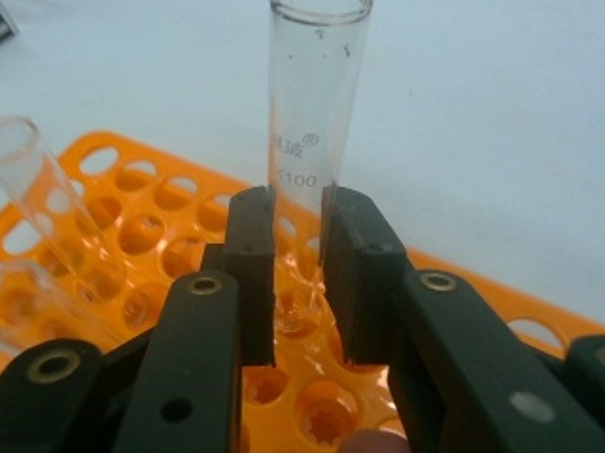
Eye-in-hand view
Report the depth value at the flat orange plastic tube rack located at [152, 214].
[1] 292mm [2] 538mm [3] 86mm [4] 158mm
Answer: [4] 158mm
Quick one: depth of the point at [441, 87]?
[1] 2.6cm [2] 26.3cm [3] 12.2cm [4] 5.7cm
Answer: [2] 26.3cm
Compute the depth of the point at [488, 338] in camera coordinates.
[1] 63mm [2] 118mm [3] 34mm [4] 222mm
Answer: [1] 63mm
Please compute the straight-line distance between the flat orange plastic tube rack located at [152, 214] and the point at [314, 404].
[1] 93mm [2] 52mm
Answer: [1] 93mm
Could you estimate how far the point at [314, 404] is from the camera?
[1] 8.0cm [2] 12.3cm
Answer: [2] 12.3cm
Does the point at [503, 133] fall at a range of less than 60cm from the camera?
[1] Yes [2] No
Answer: [1] Yes
